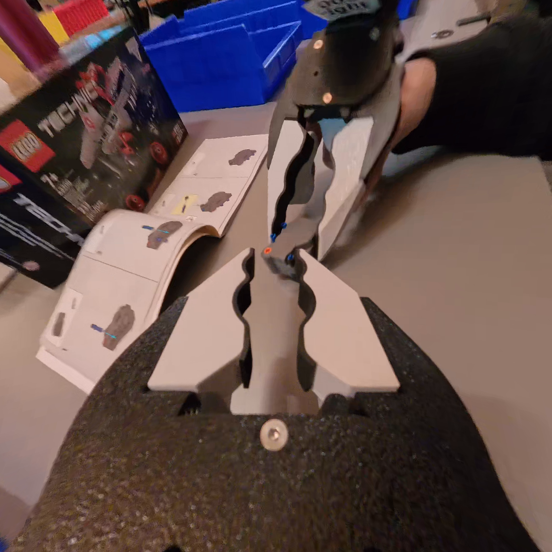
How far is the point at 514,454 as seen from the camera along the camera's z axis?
0.120 meters

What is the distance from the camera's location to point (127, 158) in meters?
0.293

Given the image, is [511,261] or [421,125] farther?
[421,125]

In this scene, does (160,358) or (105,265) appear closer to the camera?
(160,358)

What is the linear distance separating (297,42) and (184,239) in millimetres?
488

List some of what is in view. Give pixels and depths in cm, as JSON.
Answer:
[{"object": "open instruction booklet", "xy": [143, 269], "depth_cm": 21.2}, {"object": "dark Lego box", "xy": [74, 134], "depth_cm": 23.4}, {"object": "grey table", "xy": [448, 269], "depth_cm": 17.9}, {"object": "block", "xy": [283, 245], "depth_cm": 18.5}]

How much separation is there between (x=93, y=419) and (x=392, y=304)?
0.178m

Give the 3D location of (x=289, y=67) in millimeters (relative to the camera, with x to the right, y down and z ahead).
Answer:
(27, -404, 448)

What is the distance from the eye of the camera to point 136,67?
30.6 centimetres

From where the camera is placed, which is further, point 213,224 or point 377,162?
point 213,224

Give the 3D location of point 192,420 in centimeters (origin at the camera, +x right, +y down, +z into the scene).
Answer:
(-1.9, 3.3, 5.2)

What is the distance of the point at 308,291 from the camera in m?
0.101

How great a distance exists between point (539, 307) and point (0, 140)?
412 millimetres

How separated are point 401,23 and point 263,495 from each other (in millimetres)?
752

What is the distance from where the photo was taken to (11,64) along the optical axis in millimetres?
283

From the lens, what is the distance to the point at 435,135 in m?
0.224

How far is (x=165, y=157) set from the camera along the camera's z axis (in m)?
0.357

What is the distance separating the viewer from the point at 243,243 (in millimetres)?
244
